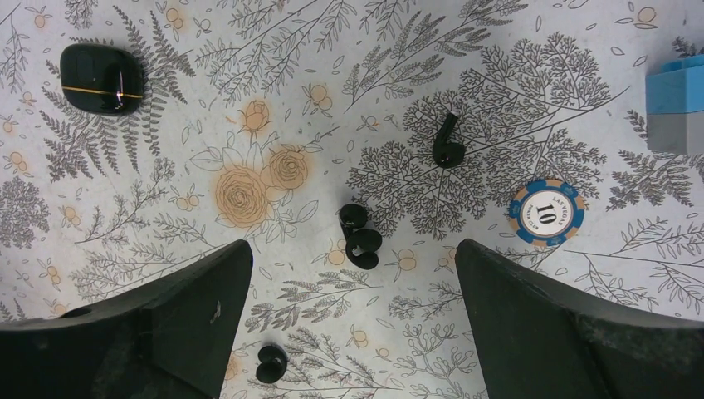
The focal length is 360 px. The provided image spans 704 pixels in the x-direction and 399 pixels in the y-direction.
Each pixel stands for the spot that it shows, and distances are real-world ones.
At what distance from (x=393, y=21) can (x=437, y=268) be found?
0.15 meters

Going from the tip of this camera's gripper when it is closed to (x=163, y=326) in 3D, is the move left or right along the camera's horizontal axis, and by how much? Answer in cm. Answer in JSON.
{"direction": "left", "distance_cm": 4.3}

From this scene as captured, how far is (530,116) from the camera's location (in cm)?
19.9

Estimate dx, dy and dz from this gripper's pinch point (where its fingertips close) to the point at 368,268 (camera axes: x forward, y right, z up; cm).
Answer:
(8.2, 0.9, -2.4)

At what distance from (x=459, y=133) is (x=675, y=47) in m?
0.11

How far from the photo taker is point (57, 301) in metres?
0.31

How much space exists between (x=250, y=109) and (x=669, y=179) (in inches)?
9.68

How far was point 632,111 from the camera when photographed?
0.617 feet

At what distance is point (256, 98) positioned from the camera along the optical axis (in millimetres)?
230

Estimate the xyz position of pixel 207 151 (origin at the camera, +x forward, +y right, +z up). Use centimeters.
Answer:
(24.6, -10.2, 3.6)

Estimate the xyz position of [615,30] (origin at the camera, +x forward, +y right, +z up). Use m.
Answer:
(0.182, 0.133, 0.089)

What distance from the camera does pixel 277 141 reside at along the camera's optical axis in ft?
0.77

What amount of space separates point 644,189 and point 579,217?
0.04 metres

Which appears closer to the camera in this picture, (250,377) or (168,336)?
(168,336)

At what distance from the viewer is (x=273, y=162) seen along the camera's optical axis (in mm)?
237

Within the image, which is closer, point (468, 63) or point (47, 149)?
point (468, 63)

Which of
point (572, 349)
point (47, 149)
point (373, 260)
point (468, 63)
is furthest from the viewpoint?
point (47, 149)

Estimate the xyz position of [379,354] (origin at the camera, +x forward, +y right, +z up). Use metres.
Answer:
(0.254, 0.017, -0.107)

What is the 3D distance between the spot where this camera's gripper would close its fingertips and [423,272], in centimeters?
9.8

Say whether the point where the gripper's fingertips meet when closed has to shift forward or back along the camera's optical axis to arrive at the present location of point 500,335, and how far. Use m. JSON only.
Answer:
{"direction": "back", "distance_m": 0.044}

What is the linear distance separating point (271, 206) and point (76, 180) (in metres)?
0.16

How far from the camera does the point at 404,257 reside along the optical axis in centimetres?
23.3

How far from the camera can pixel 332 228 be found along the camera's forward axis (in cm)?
23.9

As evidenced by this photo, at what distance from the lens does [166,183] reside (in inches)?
10.18

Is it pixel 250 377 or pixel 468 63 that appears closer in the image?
pixel 468 63

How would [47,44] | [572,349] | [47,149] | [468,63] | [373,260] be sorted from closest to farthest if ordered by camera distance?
[572,349] < [468,63] < [373,260] < [47,44] < [47,149]
